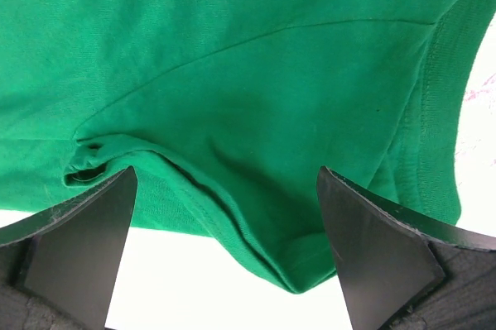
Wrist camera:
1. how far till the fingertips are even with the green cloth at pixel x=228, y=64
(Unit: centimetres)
4.9 cm
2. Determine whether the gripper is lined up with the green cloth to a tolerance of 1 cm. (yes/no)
no
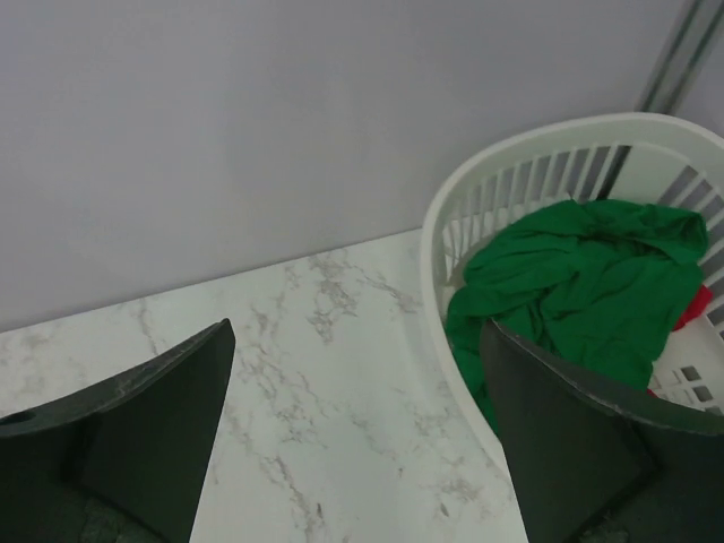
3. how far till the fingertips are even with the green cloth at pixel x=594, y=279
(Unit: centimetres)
21.3 cm
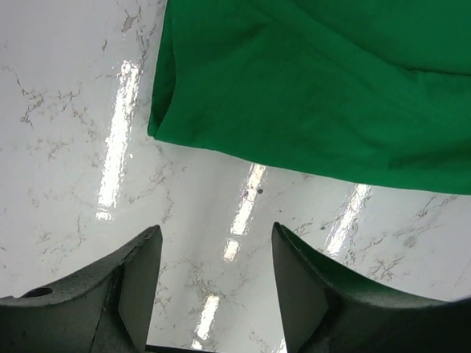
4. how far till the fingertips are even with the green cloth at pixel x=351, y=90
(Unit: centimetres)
12.9 cm
